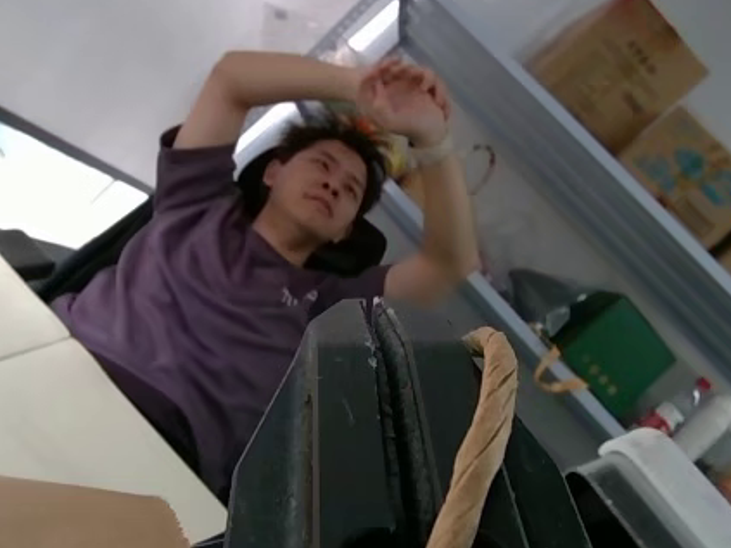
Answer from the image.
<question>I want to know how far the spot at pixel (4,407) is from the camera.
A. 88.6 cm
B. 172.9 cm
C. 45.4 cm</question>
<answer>C.</answer>
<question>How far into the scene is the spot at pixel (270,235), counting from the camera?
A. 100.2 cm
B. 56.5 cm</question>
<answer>A.</answer>
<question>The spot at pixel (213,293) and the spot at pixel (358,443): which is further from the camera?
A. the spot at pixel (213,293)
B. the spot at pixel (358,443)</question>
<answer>A.</answer>
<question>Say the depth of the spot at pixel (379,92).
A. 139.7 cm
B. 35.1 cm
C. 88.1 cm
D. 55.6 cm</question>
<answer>C.</answer>
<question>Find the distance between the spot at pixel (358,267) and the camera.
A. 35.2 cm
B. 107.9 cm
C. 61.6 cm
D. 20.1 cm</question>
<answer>B.</answer>
